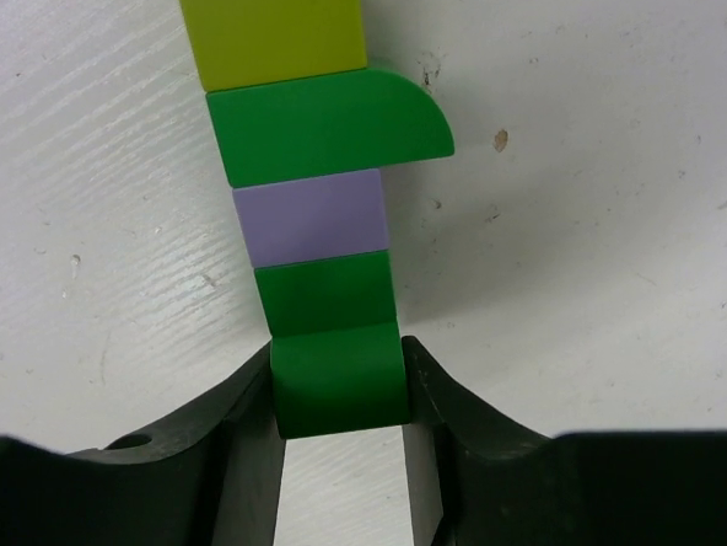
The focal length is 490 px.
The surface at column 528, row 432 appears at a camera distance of 7.9cm.
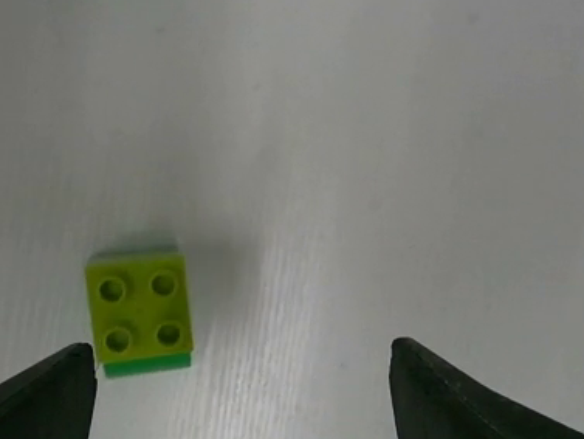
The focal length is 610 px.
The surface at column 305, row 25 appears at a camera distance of 24.2cm.
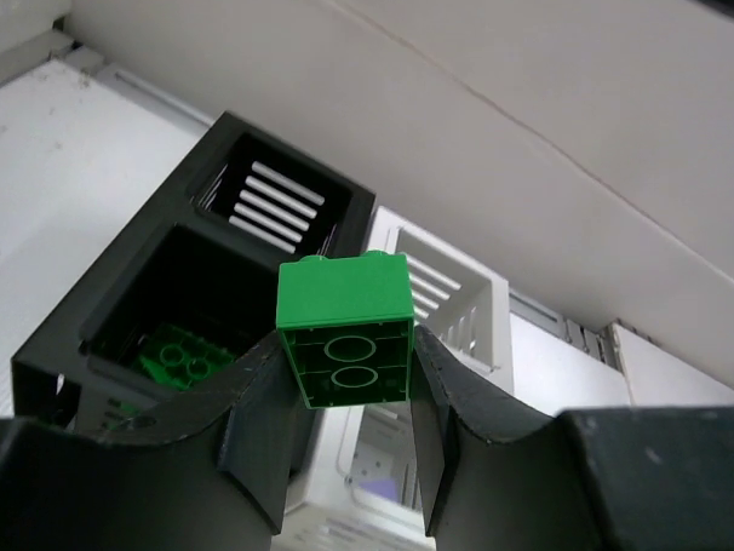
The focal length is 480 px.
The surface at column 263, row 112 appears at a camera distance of 52.2cm.
